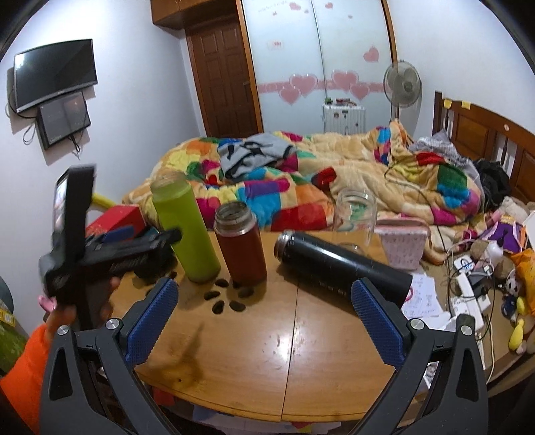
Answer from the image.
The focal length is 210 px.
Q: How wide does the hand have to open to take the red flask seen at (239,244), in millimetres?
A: 58mm
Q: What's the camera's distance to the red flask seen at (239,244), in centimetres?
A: 26.9cm
